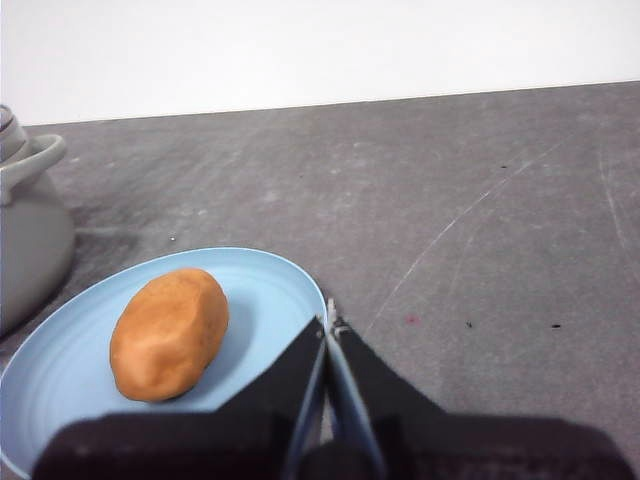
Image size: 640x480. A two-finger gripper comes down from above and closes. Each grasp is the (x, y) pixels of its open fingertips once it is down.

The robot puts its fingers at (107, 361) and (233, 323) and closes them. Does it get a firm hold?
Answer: Yes

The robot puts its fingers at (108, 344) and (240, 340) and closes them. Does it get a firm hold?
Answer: Yes

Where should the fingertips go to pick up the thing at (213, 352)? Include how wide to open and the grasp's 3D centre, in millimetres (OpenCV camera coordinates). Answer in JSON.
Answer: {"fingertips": [[106, 342], [244, 331]], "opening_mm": 87, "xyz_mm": [-94, 60, 278]}

